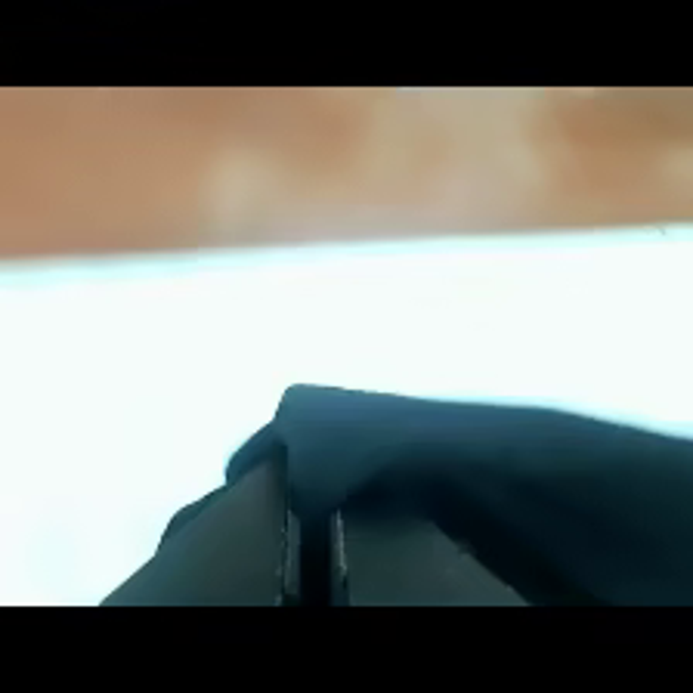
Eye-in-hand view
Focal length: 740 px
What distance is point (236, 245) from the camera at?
81.6 centimeters
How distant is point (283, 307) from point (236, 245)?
9.1 centimeters
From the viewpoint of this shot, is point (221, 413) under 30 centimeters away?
no
